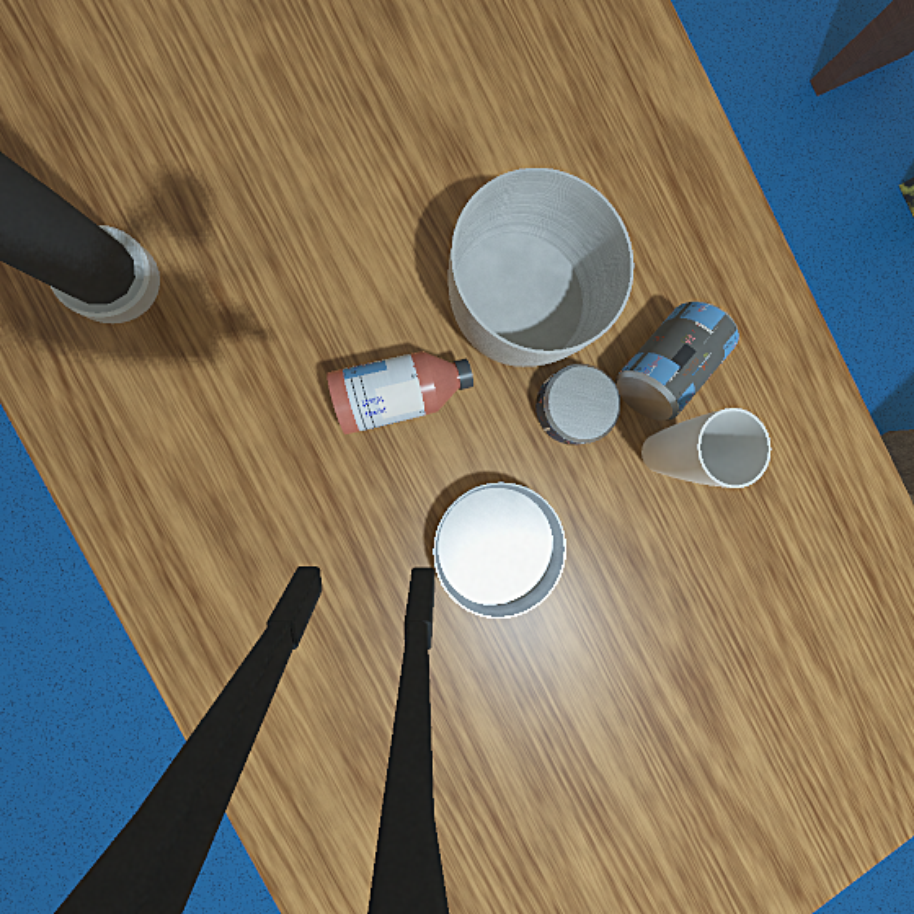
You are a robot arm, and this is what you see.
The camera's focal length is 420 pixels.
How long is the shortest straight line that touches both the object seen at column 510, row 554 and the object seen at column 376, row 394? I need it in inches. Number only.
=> 3.4
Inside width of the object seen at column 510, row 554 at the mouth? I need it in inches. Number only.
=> 5.4
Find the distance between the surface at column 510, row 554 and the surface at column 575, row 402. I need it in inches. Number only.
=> 6.9
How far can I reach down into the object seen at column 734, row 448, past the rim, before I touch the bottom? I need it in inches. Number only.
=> 4.2
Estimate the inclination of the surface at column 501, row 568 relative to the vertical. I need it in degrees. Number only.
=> 90
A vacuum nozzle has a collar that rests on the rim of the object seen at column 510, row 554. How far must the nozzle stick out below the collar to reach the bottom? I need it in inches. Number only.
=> 0.8
